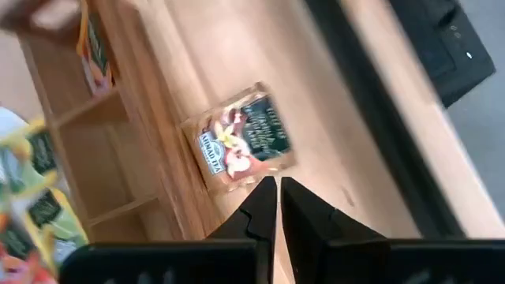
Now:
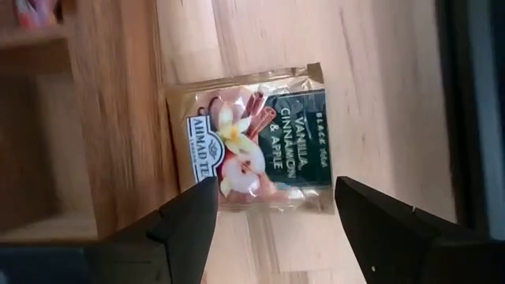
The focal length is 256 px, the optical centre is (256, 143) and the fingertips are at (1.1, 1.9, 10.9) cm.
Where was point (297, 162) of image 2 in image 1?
[267, 140]
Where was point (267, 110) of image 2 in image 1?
[240, 116]
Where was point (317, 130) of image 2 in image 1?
[271, 118]
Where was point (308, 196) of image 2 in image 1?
[281, 160]
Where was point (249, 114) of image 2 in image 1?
[231, 123]
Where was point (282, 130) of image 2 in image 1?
[253, 125]
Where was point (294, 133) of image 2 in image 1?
[260, 125]
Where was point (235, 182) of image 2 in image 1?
[236, 166]
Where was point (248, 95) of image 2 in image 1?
[228, 112]
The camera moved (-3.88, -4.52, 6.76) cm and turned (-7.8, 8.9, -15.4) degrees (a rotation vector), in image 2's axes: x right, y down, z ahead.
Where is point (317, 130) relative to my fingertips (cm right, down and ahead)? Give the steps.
In image 1: (271, 118)
Lens distortion: small
Corrected for the turn = (271, 118) rotated by (7.8, -8.9, 15.4) degrees = (242, 82)
Shift in x = 242 - 317 = -75 px
Pixels from centre = 242 - 256 = -14 px
Depth = (focal length * move right - pixels from centre * move ahead) / shift = (256 * (-3.88) - (-14) * 6.76) / (-75) = (-993.28 - (-94.64)) / (-75) = -898.64 / (-75) = 12.0 cm
Right of the camera = (x - centre x) * depth / focal length = (317 - 256) * 12.0 / 256 = 2.9 cm
Down from the camera = (y - centre y) * depth / focal length = (130 - 143) * 12.0 / 256 = -0.6 cm
From the fingertips = (right, down, depth) - fingertips = (2.9, -0.6, 12.0) - (1.1, 1.9, 10.9) = (1.8, -2.5, 1.1) cm
Would closing now pinch that exact spot? no
